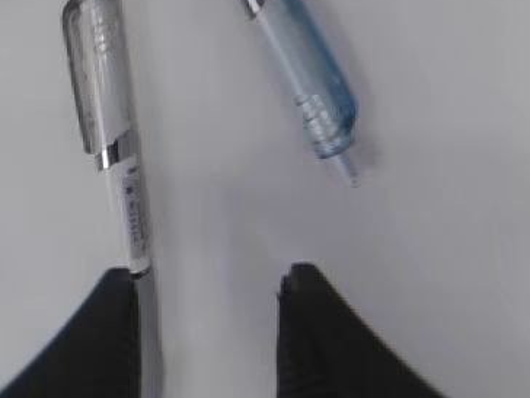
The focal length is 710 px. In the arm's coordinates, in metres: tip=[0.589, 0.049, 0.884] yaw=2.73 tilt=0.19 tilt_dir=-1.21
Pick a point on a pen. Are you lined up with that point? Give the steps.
Pen: at (286, 26)
Going straight down, the gripper lands at: (242, 137)
Error right in the image: about 0.011 m
Error up in the image: about 0.033 m
Image right, in the arm's axes = (cos(yaw), sin(yaw)) = (cos(2.73), sin(2.73)) = (-0.916, 0.400)
Image up, in the arm's axes = (-sin(yaw), cos(yaw)) = (-0.400, -0.916)
Move = error right * image right + error up * image up = 0.011 * (-0.916, 0.400) + 0.033 * (-0.400, -0.916) = (-0.023, -0.026) m
Goal = tip + move = (0.589, 0.049) + (-0.023, -0.026) = (0.566, 0.023) m
Distance to move = sqrt((-0.023)^2 + (-0.026)^2) = 0.035 m
Lined up (within 0.02 m)? 0.035 >= 0.02, so no
